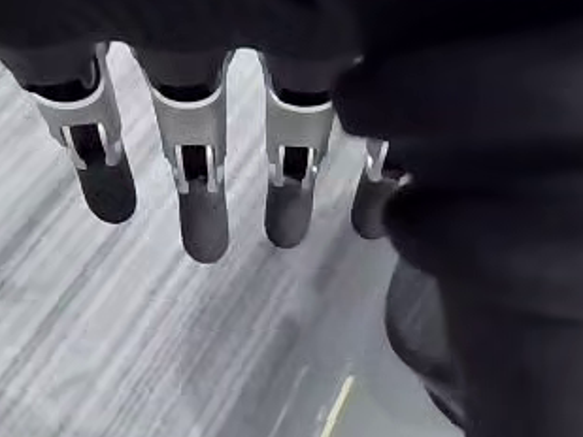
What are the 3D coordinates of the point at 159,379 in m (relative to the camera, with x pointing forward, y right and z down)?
(0.559, -0.133, 0.162)

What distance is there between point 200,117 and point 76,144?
0.108 feet

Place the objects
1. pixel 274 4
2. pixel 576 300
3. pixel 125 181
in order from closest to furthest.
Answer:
pixel 576 300
pixel 274 4
pixel 125 181

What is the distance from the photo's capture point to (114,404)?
0.536m

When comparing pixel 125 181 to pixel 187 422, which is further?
pixel 187 422

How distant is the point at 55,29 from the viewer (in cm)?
9.9

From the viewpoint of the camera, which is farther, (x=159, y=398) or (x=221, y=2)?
(x=159, y=398)

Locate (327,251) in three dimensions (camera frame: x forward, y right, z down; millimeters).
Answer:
(679, 43, 41)

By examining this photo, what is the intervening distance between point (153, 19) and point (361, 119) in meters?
0.039

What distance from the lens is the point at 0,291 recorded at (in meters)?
0.549

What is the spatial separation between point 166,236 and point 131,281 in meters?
0.063

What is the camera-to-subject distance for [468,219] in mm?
60

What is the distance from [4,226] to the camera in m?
0.575

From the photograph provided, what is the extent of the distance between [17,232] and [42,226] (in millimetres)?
23

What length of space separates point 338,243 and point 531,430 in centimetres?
62.8

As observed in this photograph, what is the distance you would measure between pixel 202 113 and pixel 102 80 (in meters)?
0.024

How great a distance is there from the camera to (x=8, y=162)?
0.603 meters

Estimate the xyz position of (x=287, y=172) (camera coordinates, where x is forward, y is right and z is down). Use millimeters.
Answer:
(170, -1, -13)

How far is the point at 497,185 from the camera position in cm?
5.9

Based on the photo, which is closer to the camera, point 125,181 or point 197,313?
point 125,181

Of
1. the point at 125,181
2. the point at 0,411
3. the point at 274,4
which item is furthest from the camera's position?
the point at 0,411

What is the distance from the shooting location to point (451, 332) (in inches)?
2.67

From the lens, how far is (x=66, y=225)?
0.594m
